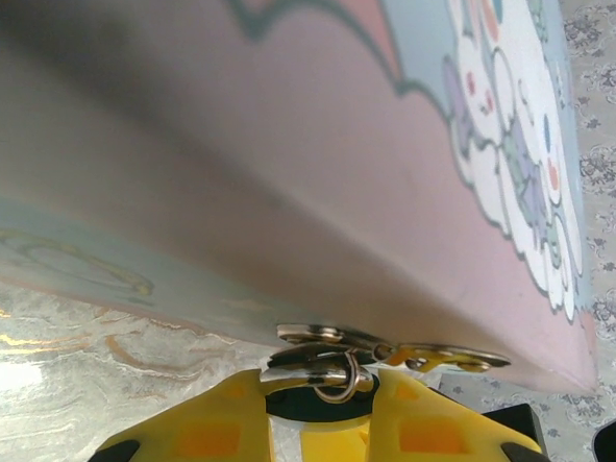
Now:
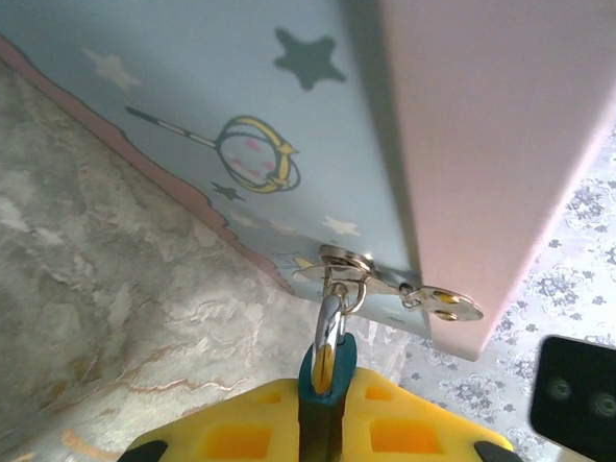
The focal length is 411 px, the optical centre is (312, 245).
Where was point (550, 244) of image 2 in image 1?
[606, 267]
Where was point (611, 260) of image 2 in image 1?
out of view
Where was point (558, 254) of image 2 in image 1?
[614, 278]
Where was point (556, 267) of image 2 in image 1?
[611, 291]
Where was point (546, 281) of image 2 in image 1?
[600, 304]
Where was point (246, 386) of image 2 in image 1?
[246, 345]
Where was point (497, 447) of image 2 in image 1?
on the gripper
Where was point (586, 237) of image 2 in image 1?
out of view
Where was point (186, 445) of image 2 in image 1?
on the gripper
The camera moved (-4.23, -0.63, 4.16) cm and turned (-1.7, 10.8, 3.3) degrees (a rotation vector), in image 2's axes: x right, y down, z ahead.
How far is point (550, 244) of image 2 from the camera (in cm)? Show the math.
Match in image 1: (606, 267)
Lens distortion: small
Corrected for the turn = (606, 267) rotated by (1.7, -10.8, -3.3) degrees = (502, 240)
Disparity in x = 502 − 550 = -48 px
Pixels from centre = 502 − 312 = 190 px
Depth = (focal length × move right − pixels from centre × move ahead) ÷ disparity = (411 × (-4.23) − 190 × 4.16) ÷ (-48) = (-1738.53 − 790.4) ÷ (-48) = -2528.93 ÷ (-48) = 52.7 cm
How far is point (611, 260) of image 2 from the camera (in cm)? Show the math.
Match in image 1: out of view, so can't triangulate
Depth by eye ≈ 50.7 cm
